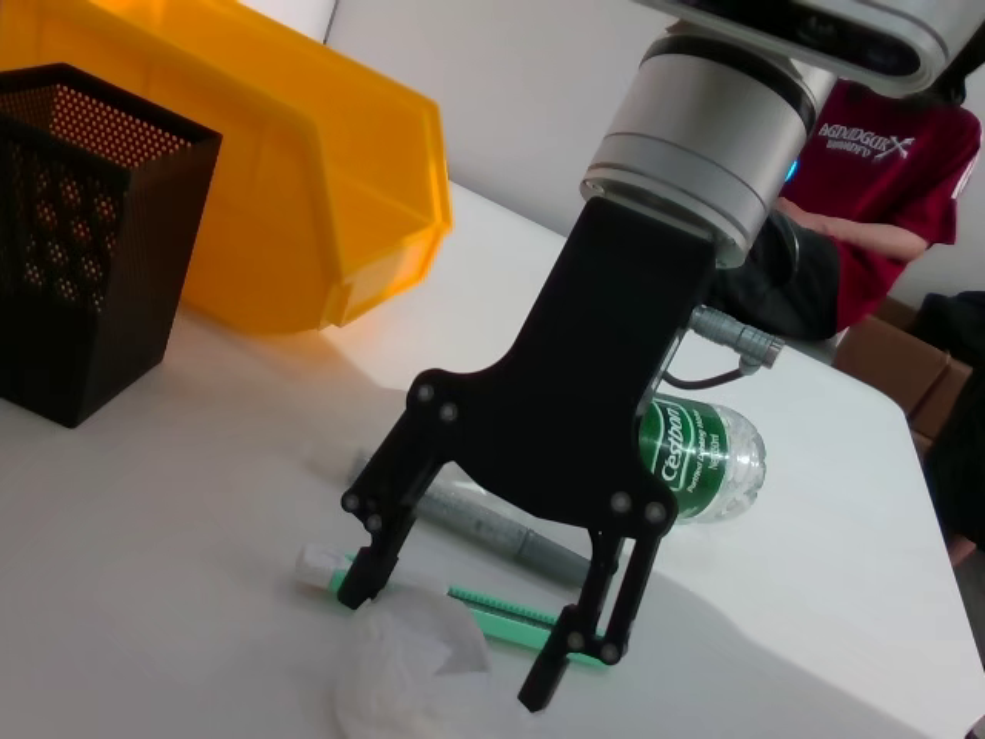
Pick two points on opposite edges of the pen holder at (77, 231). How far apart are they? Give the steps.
Physical size ~ 12.5 cm
Opposite edges: (110, 85), (110, 401)
Size in the image = 401 - 85 = 316 px
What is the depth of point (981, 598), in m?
2.105
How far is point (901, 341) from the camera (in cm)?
251.3
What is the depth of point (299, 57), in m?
0.527
